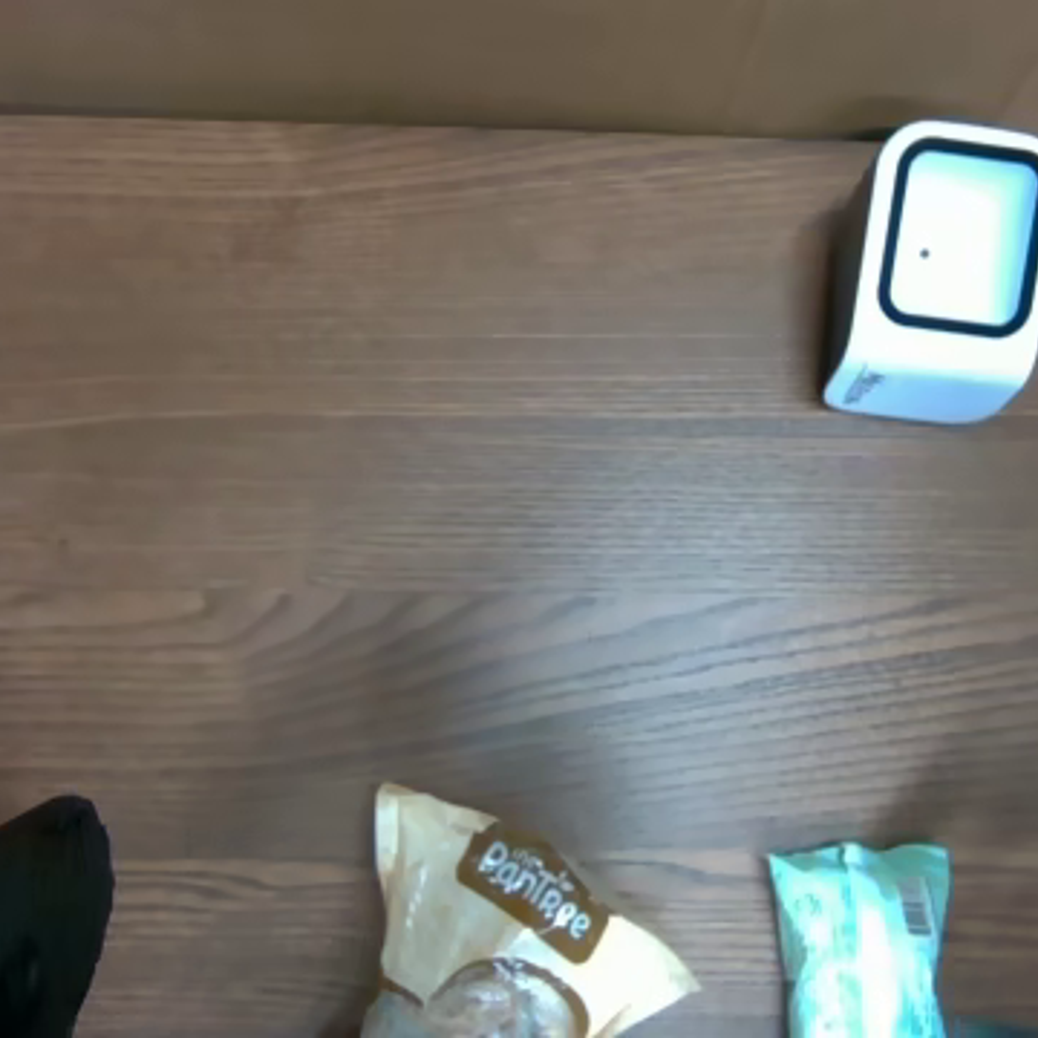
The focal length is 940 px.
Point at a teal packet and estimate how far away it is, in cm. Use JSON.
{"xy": [863, 898], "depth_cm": 42.2}
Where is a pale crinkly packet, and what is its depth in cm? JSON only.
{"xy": [517, 961], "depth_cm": 38.1}
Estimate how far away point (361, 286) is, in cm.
48.7
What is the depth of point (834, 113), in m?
0.50
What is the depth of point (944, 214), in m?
0.42
